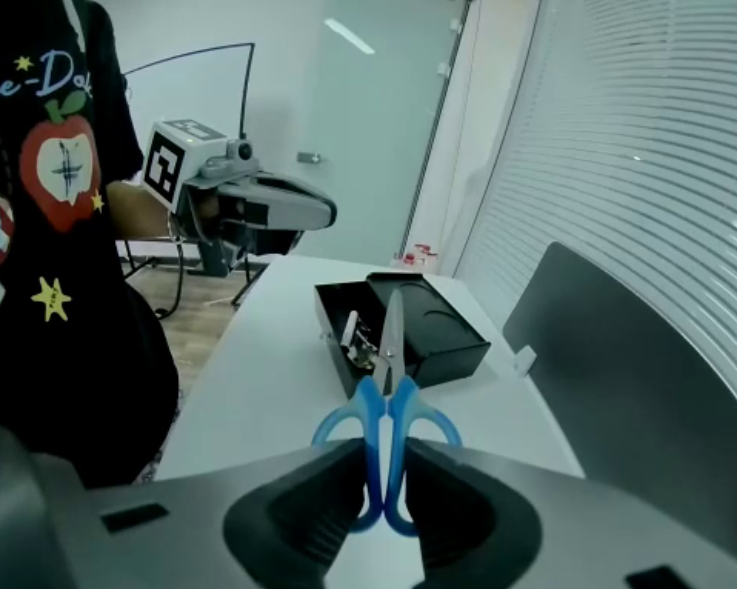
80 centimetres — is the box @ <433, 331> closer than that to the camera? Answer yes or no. yes
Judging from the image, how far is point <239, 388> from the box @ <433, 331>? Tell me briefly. The vector from point <239, 388> to the box @ <433, 331> has a length of 30.6 centimetres.
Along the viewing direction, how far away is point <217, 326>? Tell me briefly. Point <217, 326> lies at roughly 140.6 centimetres from the camera.
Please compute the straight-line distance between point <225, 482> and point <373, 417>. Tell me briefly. Straight-line distance, point <225, 482> to point <373, 417>: 7.6 centimetres.
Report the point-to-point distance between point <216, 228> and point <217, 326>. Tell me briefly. Taking depth into account, point <216, 228> and point <217, 326> are 149.1 centimetres apart.
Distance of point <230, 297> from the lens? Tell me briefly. Measured from the camera, point <230, 297> is 170.4 centimetres away.
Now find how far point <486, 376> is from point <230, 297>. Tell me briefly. Going straight from point <230, 297> to point <486, 376> covers 186.6 centimetres.
